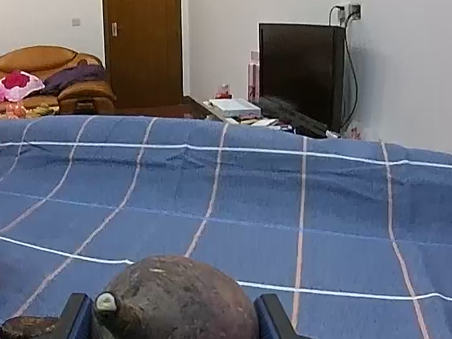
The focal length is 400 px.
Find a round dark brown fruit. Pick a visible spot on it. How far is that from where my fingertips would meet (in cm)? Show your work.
Where the fingertips would meet: pixel (173, 309), depth ≈ 12.9 cm
Round dark brown fruit: pixel (174, 336), depth ≈ 9.1 cm
Forward = object depth - fingertip depth = 9.1 - 12.9 = -3.8 cm
Right of the fingertips ≈ 0.0 cm
Down from the fingertips ≈ -0.4 cm
Distance = sqrt(forward^2 + right^2 + down^2) = sqrt((-3.8)^2 + 0.0^2 + (-0.4)^2) = 3.8 cm
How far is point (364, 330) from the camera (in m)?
0.219
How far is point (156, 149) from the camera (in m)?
0.436
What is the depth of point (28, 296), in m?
0.268
